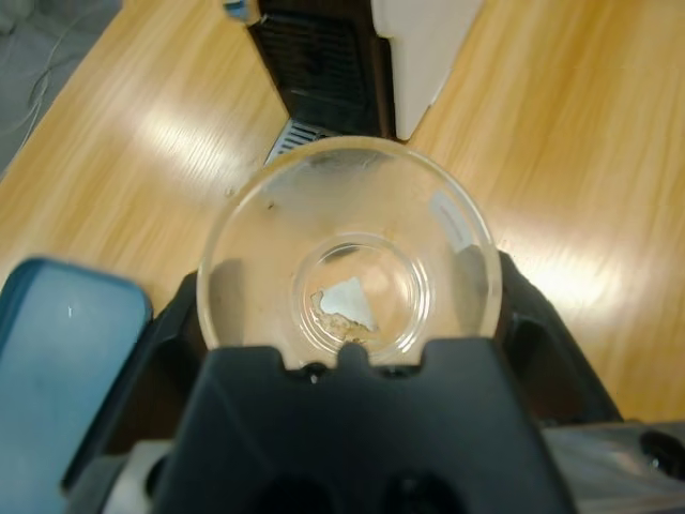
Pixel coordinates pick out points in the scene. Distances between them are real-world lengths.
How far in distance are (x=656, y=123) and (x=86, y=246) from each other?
1.607 feet

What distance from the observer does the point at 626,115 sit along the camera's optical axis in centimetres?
23.5

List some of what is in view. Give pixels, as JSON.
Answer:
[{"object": "glass", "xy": [348, 230]}]

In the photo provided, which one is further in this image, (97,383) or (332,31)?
(97,383)

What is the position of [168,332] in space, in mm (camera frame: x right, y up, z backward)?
(-46, -14, -80)

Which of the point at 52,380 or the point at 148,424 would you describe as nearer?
the point at 148,424

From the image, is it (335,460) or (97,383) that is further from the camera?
(97,383)

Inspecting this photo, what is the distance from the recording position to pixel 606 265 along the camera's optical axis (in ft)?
0.698

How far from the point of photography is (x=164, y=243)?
0.927 ft

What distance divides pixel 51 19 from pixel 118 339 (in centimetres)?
263.8

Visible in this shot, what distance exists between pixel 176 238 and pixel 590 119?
0.351 meters

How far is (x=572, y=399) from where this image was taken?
70 mm

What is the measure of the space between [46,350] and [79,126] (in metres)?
0.239

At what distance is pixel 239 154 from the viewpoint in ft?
0.959

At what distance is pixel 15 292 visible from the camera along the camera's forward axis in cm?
29.2

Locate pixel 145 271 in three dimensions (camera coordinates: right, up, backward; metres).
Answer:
(-0.180, 0.006, -0.279)

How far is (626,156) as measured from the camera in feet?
0.747

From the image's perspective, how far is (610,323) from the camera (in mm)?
204
